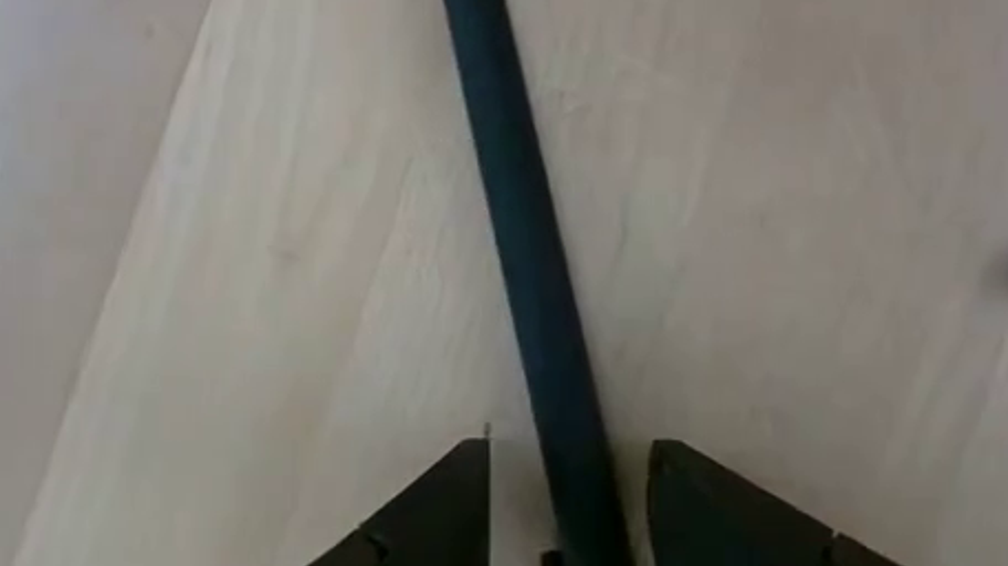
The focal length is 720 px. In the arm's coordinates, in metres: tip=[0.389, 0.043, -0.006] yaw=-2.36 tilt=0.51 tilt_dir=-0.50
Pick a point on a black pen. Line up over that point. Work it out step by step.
Black pen: pixel (531, 323)
Spot straight below the gripper: (550, 474)
Gap right in the picture ≈ -0.003 m
Gap up in the picture ≈ 0.023 m
Picture right, in the arm's axes = (cos(yaw), sin(yaw)) = (cos(-2.36), sin(-2.36)) = (-0.710, -0.704)
Picture up, in the arm's axes = (-sin(yaw), cos(yaw)) = (0.704, -0.710)
Move = gap right × picture right + gap up × picture up = -0.003 × (-0.710, -0.704) + 0.023 × (0.704, -0.710) = (0.018, -0.014) m
Goal = tip + move = (0.389, 0.043) + (0.018, -0.014) = (0.407, 0.029) m
Distance to move = √(0.018² + (-0.014)²) = 0.023 m
Lined up before the move (within 0.02 m)? 0.023 ≥ 0.02, so no
